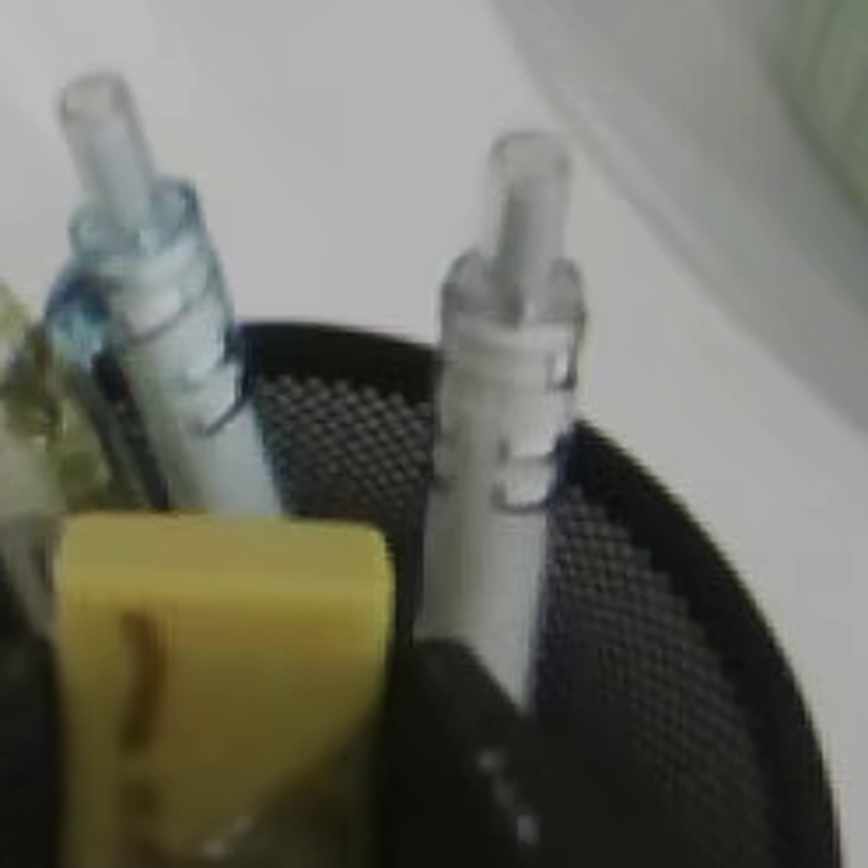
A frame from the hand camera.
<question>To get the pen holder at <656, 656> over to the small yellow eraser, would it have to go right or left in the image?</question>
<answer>left</answer>
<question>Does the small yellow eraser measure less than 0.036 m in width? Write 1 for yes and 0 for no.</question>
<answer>1</answer>
